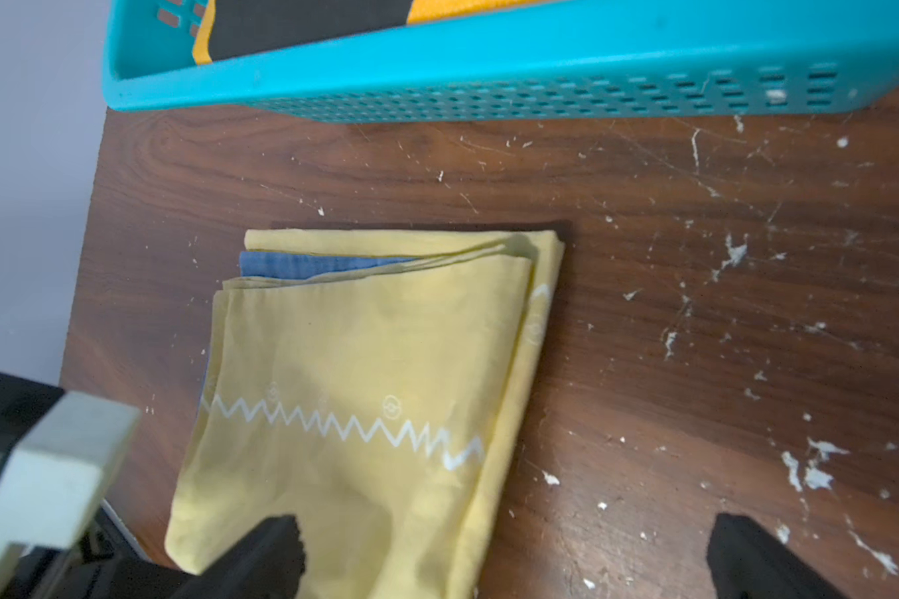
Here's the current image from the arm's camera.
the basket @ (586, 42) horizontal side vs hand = right
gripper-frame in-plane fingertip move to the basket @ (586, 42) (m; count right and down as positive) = [0.021, -0.089]
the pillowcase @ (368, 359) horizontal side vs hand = left
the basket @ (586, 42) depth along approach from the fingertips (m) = 0.033
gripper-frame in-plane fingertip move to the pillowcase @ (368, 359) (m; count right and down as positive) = [-0.056, 0.047]
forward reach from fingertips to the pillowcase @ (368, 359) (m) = 0.131
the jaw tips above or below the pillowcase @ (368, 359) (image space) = below
